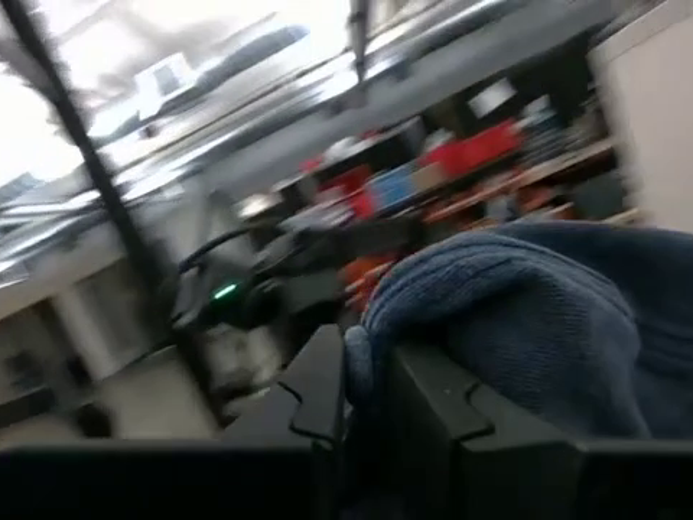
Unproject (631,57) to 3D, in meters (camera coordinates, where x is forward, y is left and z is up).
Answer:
(0.353, -0.206, 0.147)

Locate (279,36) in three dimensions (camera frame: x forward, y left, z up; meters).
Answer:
(3.427, 0.500, 1.651)

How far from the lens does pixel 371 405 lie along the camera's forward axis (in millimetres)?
95

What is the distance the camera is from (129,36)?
115.69 inches

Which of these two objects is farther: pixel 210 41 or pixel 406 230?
pixel 210 41

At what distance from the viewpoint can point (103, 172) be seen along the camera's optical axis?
58.7cm

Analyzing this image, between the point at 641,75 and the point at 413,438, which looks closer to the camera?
the point at 413,438

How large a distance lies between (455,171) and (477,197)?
0.510ft

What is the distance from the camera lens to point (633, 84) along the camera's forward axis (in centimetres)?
35.9

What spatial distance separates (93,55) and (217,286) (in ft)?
10.60

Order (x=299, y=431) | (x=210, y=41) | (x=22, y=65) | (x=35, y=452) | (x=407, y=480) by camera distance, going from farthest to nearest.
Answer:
(x=210, y=41)
(x=22, y=65)
(x=407, y=480)
(x=299, y=431)
(x=35, y=452)

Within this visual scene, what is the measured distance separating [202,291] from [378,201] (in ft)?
6.10

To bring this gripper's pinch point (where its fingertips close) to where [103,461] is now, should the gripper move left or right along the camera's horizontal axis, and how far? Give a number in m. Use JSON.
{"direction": "left", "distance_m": 0.021}

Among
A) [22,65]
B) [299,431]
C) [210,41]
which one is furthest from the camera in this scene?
[210,41]

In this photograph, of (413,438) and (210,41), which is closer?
(413,438)

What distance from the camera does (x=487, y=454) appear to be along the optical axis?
2.06 inches

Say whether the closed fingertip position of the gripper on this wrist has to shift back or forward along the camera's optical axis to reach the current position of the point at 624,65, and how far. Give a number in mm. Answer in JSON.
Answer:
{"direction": "forward", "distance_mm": 251}

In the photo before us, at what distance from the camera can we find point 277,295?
1.434 feet

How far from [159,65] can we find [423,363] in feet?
12.60

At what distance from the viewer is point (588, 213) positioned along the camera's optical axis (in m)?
2.14

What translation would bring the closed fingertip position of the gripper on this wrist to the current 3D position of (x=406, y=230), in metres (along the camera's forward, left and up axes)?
(0.503, -0.074, 0.057)

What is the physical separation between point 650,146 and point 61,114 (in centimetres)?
63.1

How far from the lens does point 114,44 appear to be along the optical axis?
292.2 centimetres

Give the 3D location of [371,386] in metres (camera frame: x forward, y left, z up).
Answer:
(0.096, -0.005, -0.026)

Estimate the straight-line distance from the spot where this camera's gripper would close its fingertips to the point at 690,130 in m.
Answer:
0.35

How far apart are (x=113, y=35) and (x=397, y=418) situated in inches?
136.05

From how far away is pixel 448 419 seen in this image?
2.52 inches
